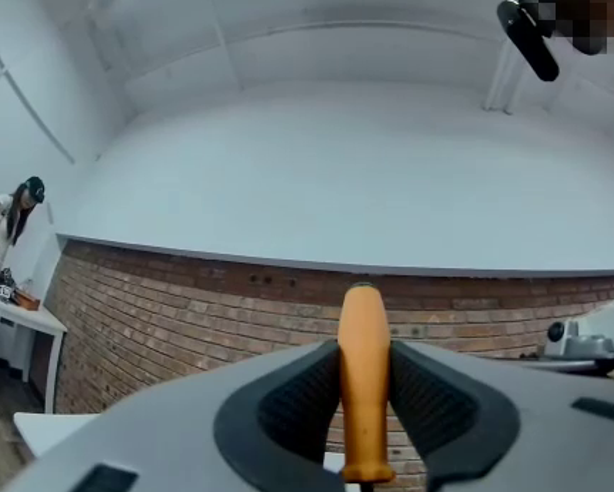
[INFO] the spot at pixel (297, 156) observed depth (cm): 116.8
[INFO] the handle at (363, 375) depth estimate (cm): 9.6
[INFO] the spot at pixel (198, 360) → the spot at pixel (546, 163) length (cm): 225.2
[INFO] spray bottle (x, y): no spray bottle in this image
